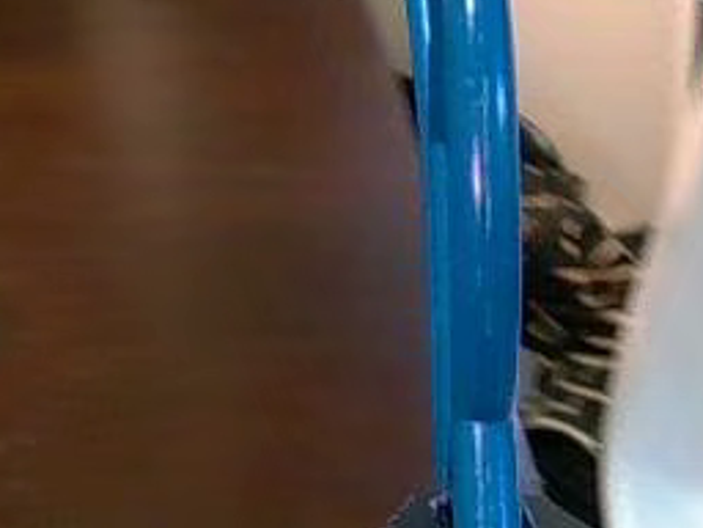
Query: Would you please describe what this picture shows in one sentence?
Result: A close-up view shows a glossy blue upright piece in front of a dark brown surface on the left, with a blurry dark patterned item and a pale, smooth shape on the right.
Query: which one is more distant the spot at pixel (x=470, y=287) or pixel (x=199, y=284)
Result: Pixel (x=199, y=284) sits farther back.
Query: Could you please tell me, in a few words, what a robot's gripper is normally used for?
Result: Grasping and moving objects
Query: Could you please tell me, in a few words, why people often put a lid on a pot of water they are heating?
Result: To make it boil faster
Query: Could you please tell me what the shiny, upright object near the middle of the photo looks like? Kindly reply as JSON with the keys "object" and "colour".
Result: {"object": "smooth, glossy tube-like piece", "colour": "blue"}
